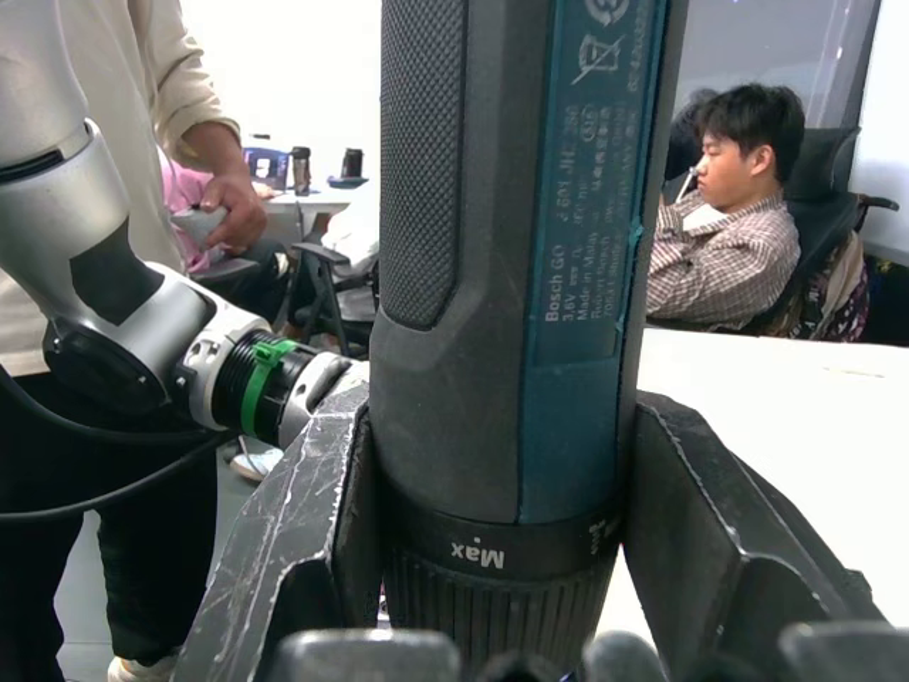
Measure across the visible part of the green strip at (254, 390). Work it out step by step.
Real size ≈ 4.2 cm
Edges: (241, 419), (277, 343)
Size in pixels = √((277 - 241)² + (419 - 343)²) = 84 px
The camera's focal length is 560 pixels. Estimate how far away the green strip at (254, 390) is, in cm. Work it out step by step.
Depth = focal length × real size / size in pixels = 560 × 4.2 / 84 = 28.0 cm
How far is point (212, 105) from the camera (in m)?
0.755
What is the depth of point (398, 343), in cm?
7.0
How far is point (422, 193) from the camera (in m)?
0.064
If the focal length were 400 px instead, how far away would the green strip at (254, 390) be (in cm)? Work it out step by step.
Depth = focal length × real size / size in pixels = 400 × 4.2 / 84 = 20.0 cm
